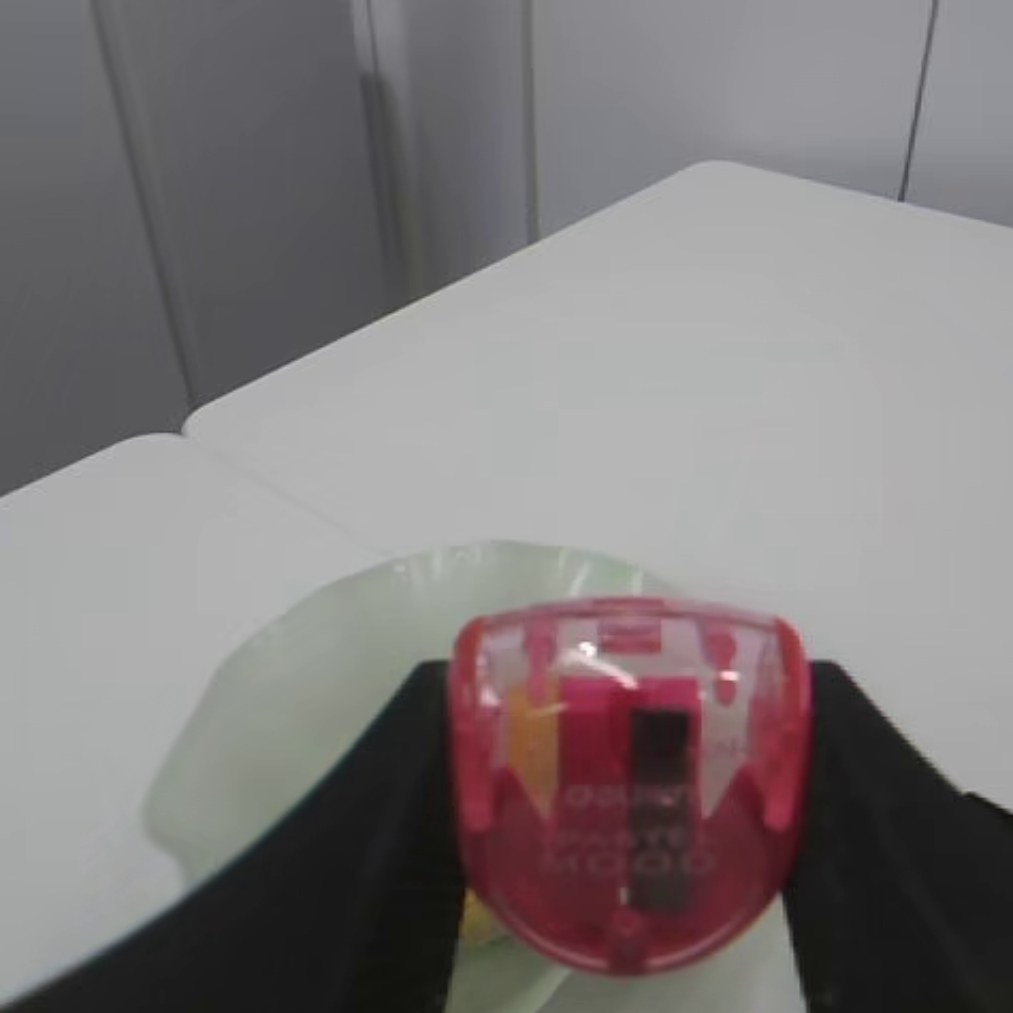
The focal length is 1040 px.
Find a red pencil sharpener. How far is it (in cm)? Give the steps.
Position in the image: (634, 809)
Edge pixels: (628, 598), (628, 975)
Span in pixels = 975 - 598 = 377 px
True span ≈ 3.7 cm
Depth = focal length · true span / span in pixels = 1040 · 3.7 / 377 = 10.2 cm
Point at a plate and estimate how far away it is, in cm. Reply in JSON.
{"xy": [331, 706], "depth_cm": 44.0}
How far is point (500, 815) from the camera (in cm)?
10.1
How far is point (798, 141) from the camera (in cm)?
106.7
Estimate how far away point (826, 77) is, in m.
1.019
